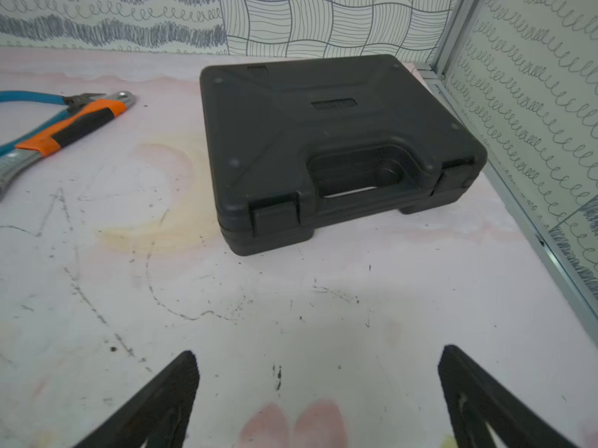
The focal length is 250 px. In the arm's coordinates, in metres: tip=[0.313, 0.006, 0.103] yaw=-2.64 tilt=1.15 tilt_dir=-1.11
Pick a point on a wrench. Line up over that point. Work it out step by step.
Wrench: at (64, 130)
Where the gripper would land: (304, 394)
Offset right in the image ~ -0.255 m
Offset up in the image ~ 0.205 m
Image right, in the arm's axes = (cos(yaw), sin(yaw)) = (cos(-2.64), sin(-2.64)) = (-0.877, -0.481)
Image up, in the arm's axes = (-sin(yaw), cos(yaw)) = (0.481, -0.877)
Move = offset right * image right + offset up * image up = -0.255 * (-0.877, -0.481) + 0.205 * (0.481, -0.877) = (0.322, -0.057) m
Target = tip + move = (0.313, 0.006) + (0.322, -0.057) = (0.635, -0.051) m
Distance to move = sqrt(0.322**2 + (-0.057)**2) = 0.327 m
Lined up already (within 0.02 m)? 0.327 >= 0.02, so no
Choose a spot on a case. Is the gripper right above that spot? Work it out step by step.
Case: at (332, 147)
Where the gripper would land: (304, 394)
Offset right in the image ~ 0.013 m
Offset up in the image ~ 0.148 m
Image right, in the arm's axes = (cos(yaw), sin(yaw)) = (cos(-2.64), sin(-2.64)) = (-0.877, -0.481)
Image up, in the arm's axes = (-sin(yaw), cos(yaw)) = (0.481, -0.877)
Move = offset right * image right + offset up * image up = 0.013 * (-0.877, -0.481) + 0.148 * (0.481, -0.877) = (0.060, -0.136) m
Target = tip + move = (0.313, 0.006) + (0.060, -0.136) = (0.373, -0.130) m
Distance to move = sqrt(0.060**2 + (-0.136)**2) = 0.149 m
Lined up (within 0.02 m)? 0.149 >= 0.02, so no
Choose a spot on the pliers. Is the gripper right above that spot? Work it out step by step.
Pliers: at (18, 96)
Where the gripper would land: (304, 394)
Offset right in the image ~ -0.345 m
Offset up in the image ~ 0.265 m
Image right, in the arm's axes = (cos(yaw), sin(yaw)) = (cos(-2.64), sin(-2.64)) = (-0.877, -0.481)
Image up, in the arm's axes = (-sin(yaw), cos(yaw)) = (0.481, -0.877)
Move = offset right * image right + offset up * image up = -0.345 * (-0.877, -0.481) + 0.265 * (0.481, -0.877) = (0.430, -0.066) m
Target = tip + move = (0.313, 0.006) + (0.430, -0.066) = (0.743, -0.060) m
Distance to move = sqrt(0.430**2 + (-0.066)**2) = 0.435 m
Lined up (within 0.02 m)? 0.435 >= 0.02, so no
